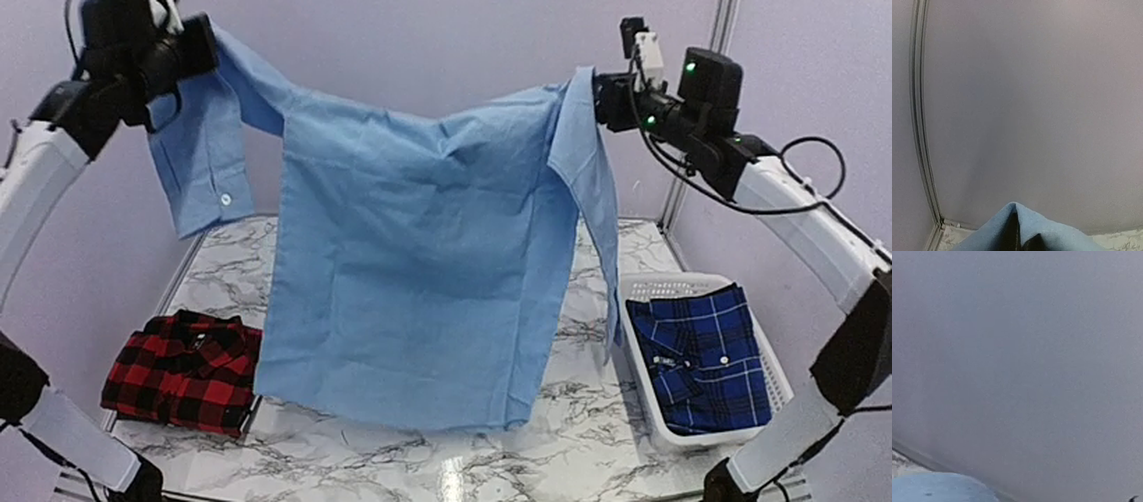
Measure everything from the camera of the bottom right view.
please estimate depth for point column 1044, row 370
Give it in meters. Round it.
Roughly 0.49 m.

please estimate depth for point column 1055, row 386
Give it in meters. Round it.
Roughly 0.49 m.

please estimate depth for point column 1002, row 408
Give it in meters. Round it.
Roughly 0.57 m.

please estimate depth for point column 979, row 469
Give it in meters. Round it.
Roughly 0.68 m.

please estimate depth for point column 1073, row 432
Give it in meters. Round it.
Roughly 0.51 m.

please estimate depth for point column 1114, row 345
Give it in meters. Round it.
Roughly 0.41 m.

